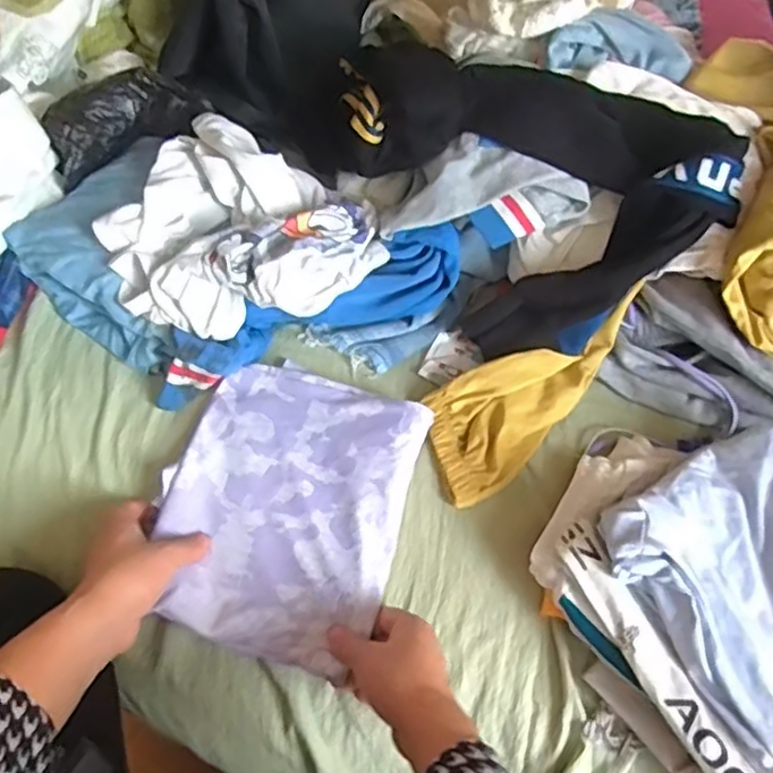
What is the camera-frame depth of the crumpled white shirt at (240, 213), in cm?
68.7
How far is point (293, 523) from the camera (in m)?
0.590
